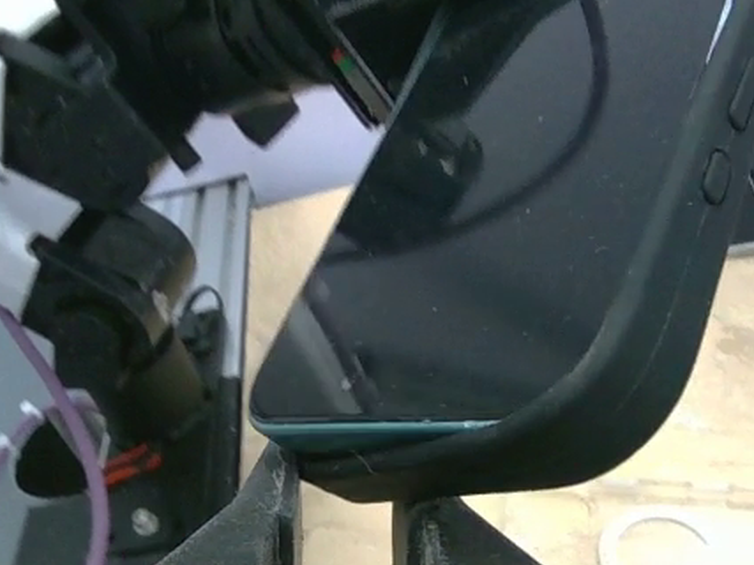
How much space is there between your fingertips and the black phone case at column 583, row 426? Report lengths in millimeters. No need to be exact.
About 77 mm.
